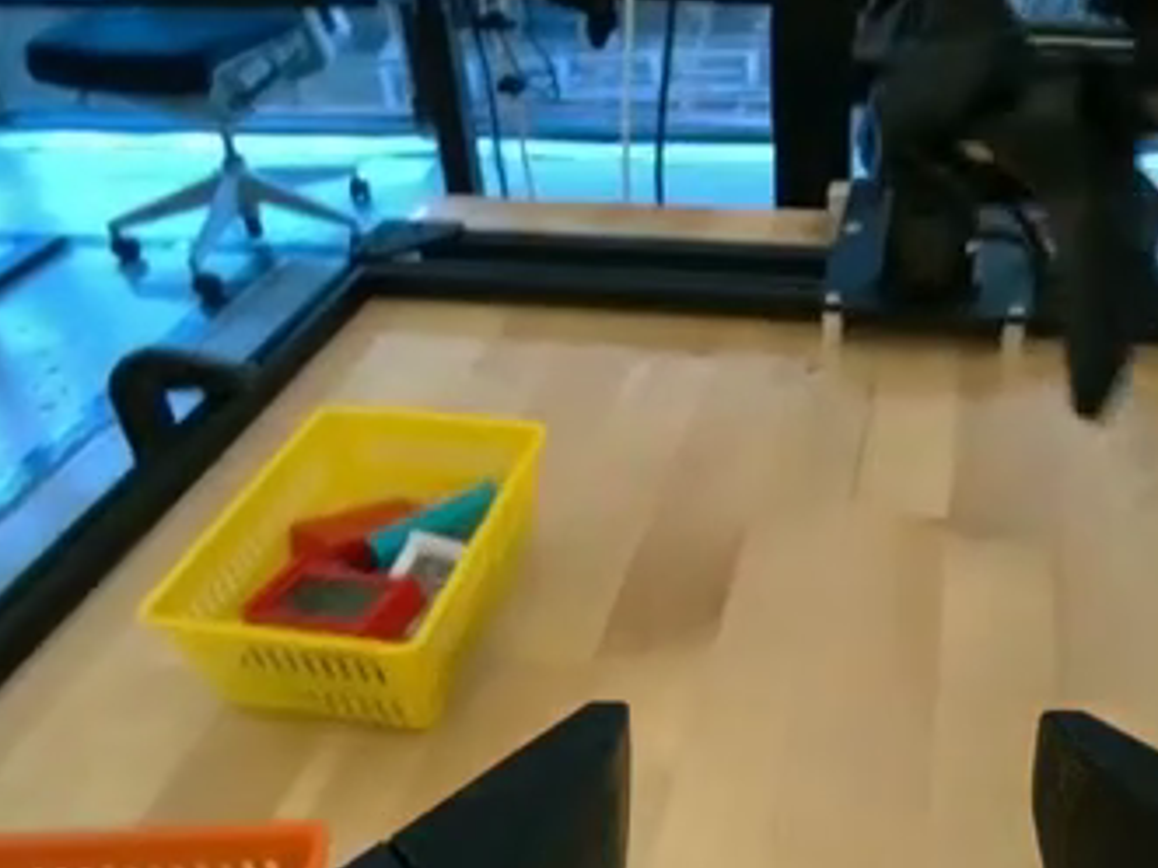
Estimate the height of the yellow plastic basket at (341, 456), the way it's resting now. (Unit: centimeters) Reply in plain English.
I'd say 5.5 cm.

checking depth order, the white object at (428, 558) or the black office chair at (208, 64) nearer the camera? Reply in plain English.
Should be the white object.

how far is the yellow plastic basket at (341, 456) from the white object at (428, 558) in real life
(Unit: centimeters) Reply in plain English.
The distance is about 9.6 cm.

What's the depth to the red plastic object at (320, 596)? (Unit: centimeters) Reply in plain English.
It's about 43.3 cm away.

